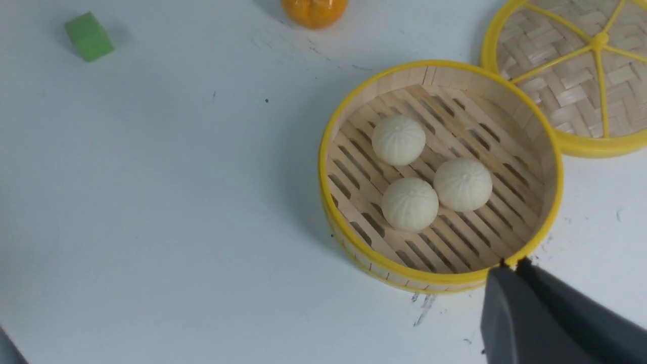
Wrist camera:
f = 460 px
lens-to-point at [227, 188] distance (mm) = 517
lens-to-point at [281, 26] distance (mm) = 609
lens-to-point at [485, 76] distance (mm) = 455
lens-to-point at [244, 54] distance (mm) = 597
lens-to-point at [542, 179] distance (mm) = 432
